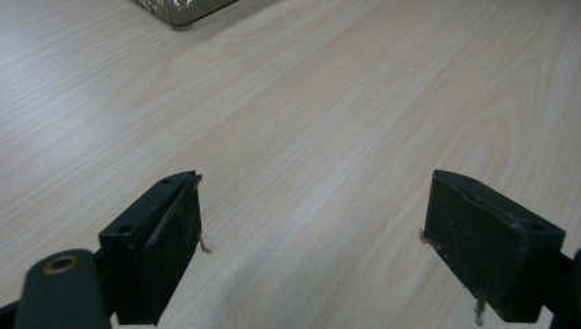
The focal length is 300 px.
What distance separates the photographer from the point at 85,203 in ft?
0.483

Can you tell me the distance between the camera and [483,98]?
19.2cm

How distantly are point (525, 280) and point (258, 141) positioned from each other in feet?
0.434

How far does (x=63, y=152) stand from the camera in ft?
0.544

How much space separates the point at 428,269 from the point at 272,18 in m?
0.218

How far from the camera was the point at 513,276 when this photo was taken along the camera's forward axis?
0.066 m

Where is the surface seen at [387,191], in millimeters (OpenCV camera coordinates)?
(49, 14, 152)

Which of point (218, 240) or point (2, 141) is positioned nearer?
point (218, 240)

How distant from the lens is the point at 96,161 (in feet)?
0.533

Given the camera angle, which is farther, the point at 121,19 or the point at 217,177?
the point at 121,19

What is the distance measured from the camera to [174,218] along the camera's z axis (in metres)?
0.078

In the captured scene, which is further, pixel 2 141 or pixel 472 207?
pixel 2 141

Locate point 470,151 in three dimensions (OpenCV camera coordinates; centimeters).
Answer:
(10.2, -0.7, 16.7)

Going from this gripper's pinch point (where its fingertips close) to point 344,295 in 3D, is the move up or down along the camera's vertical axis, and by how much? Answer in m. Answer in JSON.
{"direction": "down", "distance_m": 0.047}

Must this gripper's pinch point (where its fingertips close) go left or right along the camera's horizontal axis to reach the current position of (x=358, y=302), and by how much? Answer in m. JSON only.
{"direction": "right", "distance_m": 0.018}

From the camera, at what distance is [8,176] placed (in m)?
0.156

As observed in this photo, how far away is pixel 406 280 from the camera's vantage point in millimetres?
127

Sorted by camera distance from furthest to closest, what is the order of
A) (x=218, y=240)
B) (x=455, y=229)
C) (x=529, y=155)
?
(x=529, y=155)
(x=218, y=240)
(x=455, y=229)

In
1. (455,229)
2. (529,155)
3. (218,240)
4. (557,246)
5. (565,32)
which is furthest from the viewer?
(565,32)

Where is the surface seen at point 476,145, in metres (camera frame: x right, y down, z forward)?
(0.106, -0.011, 0.170)

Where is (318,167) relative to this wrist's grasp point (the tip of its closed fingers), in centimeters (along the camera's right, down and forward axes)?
(0.5, -0.6, 4.7)

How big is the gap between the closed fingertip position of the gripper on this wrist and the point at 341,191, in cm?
4.2

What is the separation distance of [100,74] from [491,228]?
0.238 meters

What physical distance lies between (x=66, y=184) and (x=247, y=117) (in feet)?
0.337

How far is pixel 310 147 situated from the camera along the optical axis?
16.8 cm

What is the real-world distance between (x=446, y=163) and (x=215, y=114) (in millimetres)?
136

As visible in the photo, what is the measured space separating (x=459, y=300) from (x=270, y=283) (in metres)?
0.079
